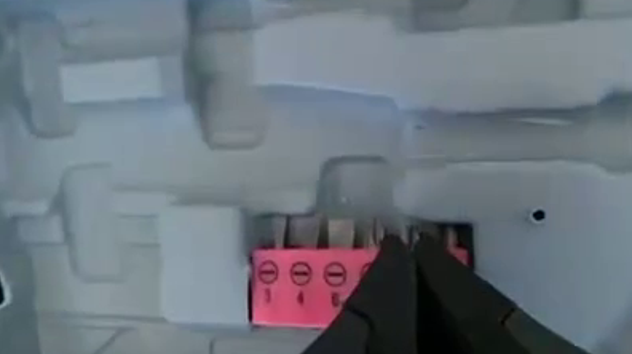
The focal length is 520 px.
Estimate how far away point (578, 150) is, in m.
0.122
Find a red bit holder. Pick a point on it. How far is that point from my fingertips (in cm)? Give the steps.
Where the fingertips would meet: at (418, 274), depth ~ 10.9 cm
Red bit holder: at (304, 283), depth ~ 13.1 cm
Ahead = object depth - fingertip depth = 13.1 - 10.9 = 2.2 cm
Right of the fingertips ~ -2.7 cm
Down from the fingertips ~ 0.6 cm
Total distance = sqrt(ahead**2 + right**2 + down**2) = sqrt(2.2**2 + (-2.7)**2 + 0.6**2) = 3.5 cm
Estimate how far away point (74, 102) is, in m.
0.143
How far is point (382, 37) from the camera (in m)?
0.124
